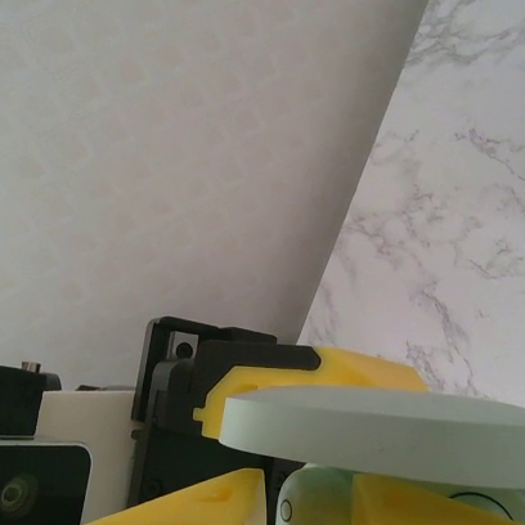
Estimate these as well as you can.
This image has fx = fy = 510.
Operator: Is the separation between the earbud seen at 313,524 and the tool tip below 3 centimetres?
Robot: yep
